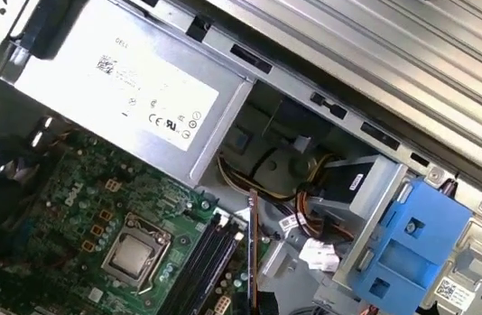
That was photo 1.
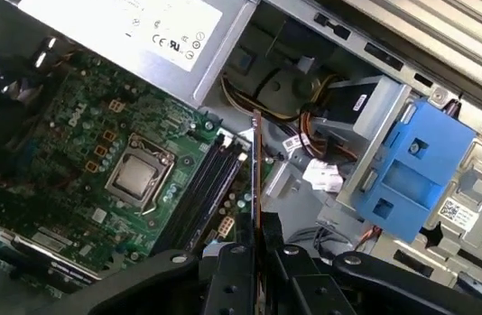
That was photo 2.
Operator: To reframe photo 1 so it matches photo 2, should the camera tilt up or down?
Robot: down
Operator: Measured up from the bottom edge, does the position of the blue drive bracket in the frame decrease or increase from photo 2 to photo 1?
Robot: decrease
